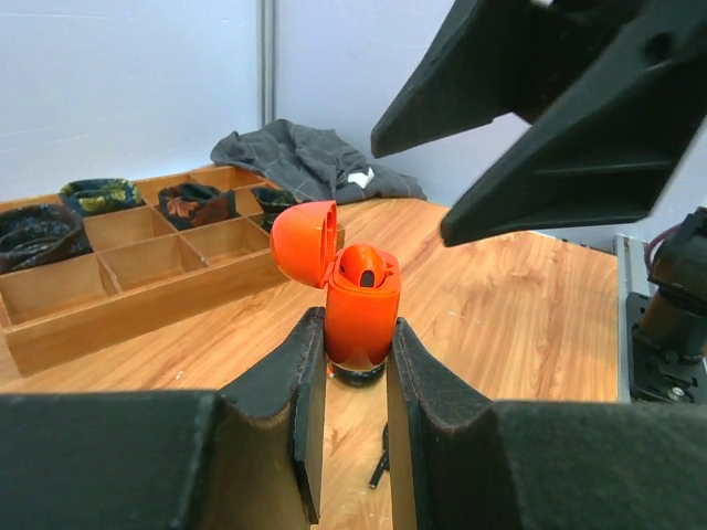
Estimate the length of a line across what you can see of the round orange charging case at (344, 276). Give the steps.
Physical span ≈ 4.7 cm
Opposite edges: (304, 203), (387, 353)
Apparent span = √((387 - 304)² + (353 - 203)²) = 171 px
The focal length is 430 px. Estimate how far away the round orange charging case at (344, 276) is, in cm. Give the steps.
Depth = focal length × physical span / apparent span = 430 × 4.7 / 171 = 11.8 cm
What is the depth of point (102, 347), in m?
0.386
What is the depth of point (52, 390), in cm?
34.4
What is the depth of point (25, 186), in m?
0.568
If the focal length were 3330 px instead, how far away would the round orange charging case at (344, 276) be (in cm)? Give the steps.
Depth = focal length × physical span / apparent span = 3330 × 4.7 / 171 = 91.5 cm
